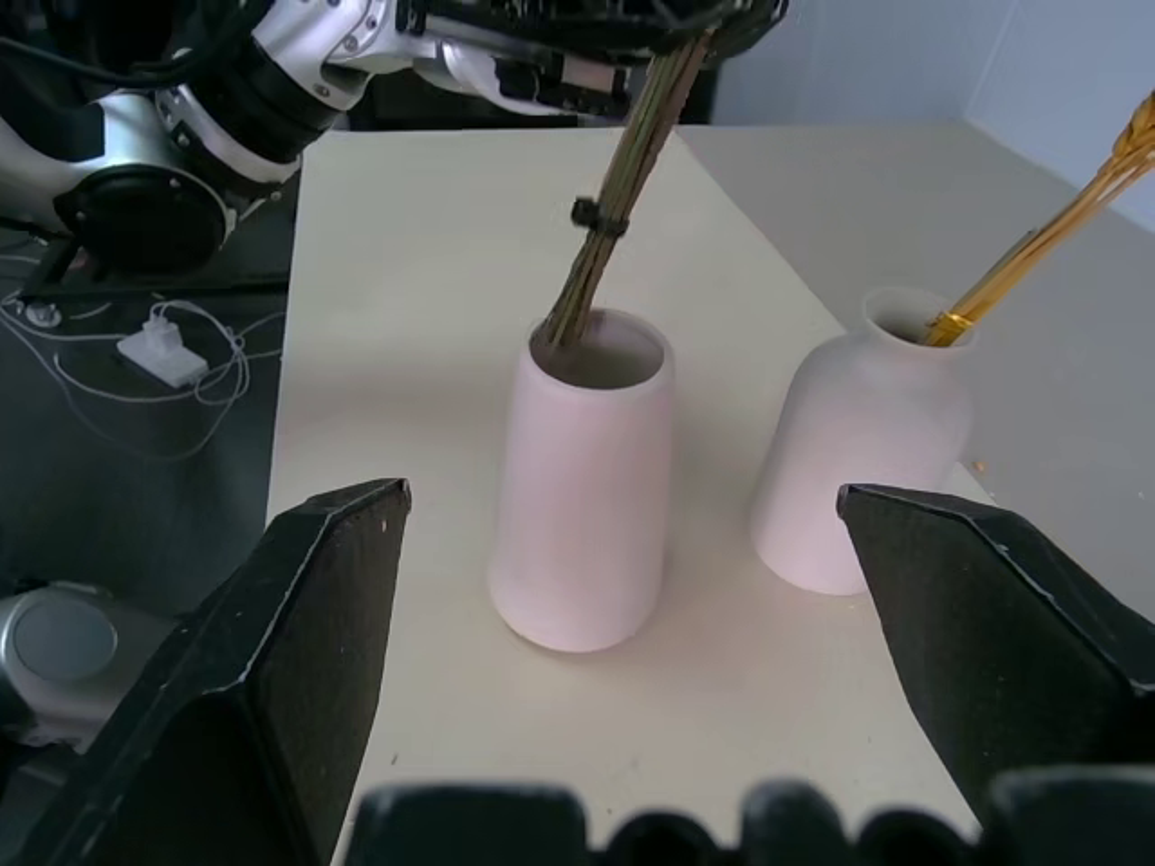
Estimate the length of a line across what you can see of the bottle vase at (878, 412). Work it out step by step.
Actual size ~ 14.2 cm
Opposite edges: (808, 589), (927, 292)
Apparent size = sqrt((927 - 808)**2 + (589 - 292)**2) = 320 px
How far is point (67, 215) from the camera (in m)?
0.326
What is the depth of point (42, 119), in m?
0.301
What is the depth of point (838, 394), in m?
0.268
